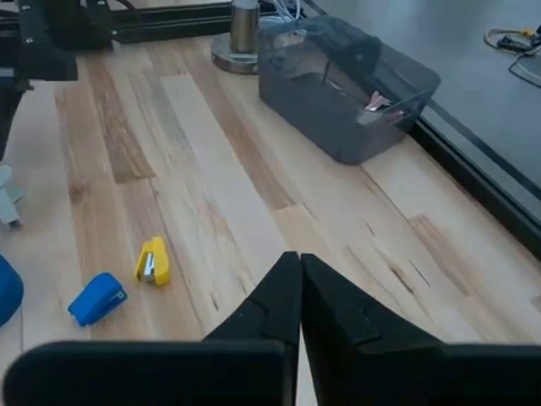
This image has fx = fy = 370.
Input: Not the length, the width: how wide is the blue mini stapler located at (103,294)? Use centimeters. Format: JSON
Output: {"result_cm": 2.4}
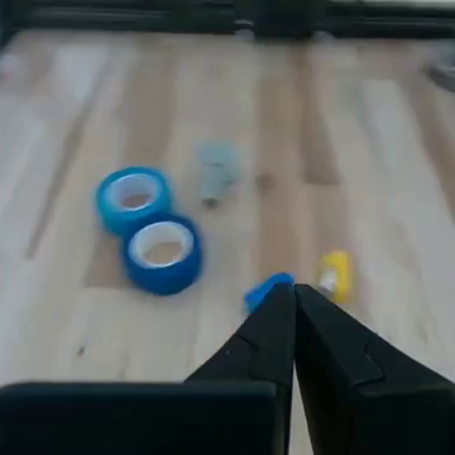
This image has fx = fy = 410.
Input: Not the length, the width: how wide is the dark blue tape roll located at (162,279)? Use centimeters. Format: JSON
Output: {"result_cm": 5.9}
